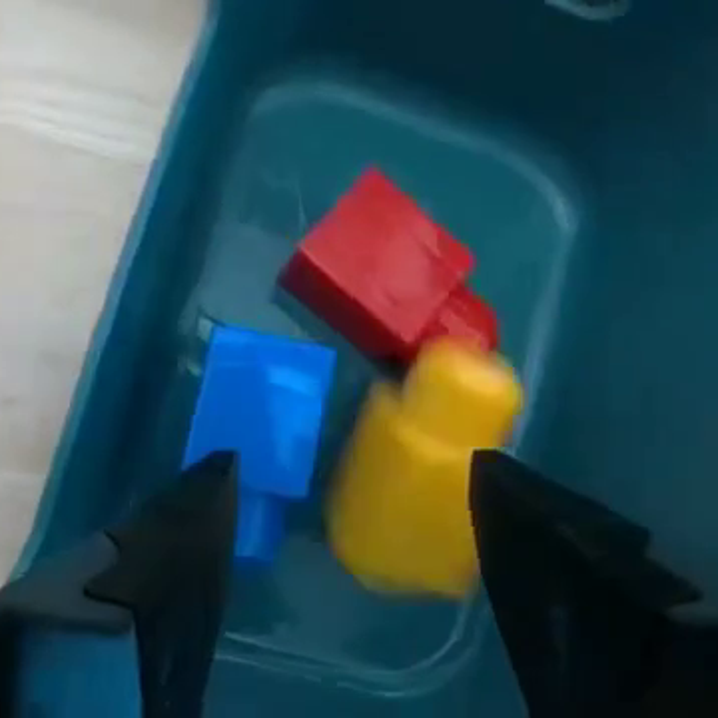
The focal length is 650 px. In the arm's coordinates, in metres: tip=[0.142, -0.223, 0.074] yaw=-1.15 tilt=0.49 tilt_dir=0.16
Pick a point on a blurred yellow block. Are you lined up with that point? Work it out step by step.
Blurred yellow block: pixel (419, 469)
Going straight down, the gripper lands at: (310, 460)
Gap right in the image ≈ 0.026 m
Gap up in the image ≈ -0.002 m
Image right, in the arm's axes = (cos(yaw), sin(yaw)) = (cos(-1.15), sin(-1.15)) = (0.408, -0.913)
Image up, in the arm's axes = (-sin(yaw), cos(yaw)) = (0.913, 0.408)
Move = gap right × image right + gap up × image up = 0.026 × (0.408, -0.913) + (-0.002) × (0.913, 0.408) = (0.009, -0.025) m
Target = tip + move = (0.142, -0.223) + (0.009, -0.025) = (0.151, -0.248) m
Distance to move = √(0.009² + (-0.025)²) = 0.027 m
Lined up (within 0.02 m)? 0.027 ≥ 0.02, so no
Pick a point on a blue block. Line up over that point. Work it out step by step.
Blue block: pixel (260, 407)
Going straight down, the gripper lands at: (310, 460)
Gap right in the image ≈ -0.012 m
Gap up in the image ≈ 0.012 m
Image right, in the arm's axes = (cos(yaw), sin(yaw)) = (cos(-1.15), sin(-1.15)) = (0.408, -0.913)
Image up, in the arm's axes = (-sin(yaw), cos(yaw)) = (0.913, 0.408)
Move = gap right × image right + gap up × image up = -0.012 × (0.408, -0.913) + 0.012 × (0.913, 0.408) = (0.006, 0.016) m
Target = tip + move = (0.142, -0.223) + (0.006, 0.016) = (0.148, -0.207) m
Distance to move = √(0.006² + 0.016²) = 0.017 m
Lined up already (within 0.02 m)? 0.017 < 0.02, so yes
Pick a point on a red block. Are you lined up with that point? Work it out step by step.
Red block: pixel (377, 260)
Going straight down, the gripper lands at: (310, 460)
Gap right in the image ≈ 0.017 m
Gap up in the image ≈ 0.050 m
Image right, in the arm's axes = (cos(yaw), sin(yaw)) = (cos(-1.15), sin(-1.15)) = (0.408, -0.913)
Image up, in the arm's axes = (-sin(yaw), cos(yaw)) = (0.913, 0.408)
Move = gap right × image right + gap up × image up = 0.017 × (0.408, -0.913) + 0.050 × (0.913, 0.408) = (0.053, 0.005) m
Target = tip + move = (0.142, -0.223) + (0.053, 0.005) = (0.195, -0.218) m
Distance to move = √(0.053² + 0.005²) = 0.053 m
Lined up (within 0.02 m)? 0.053 ≥ 0.02, so no
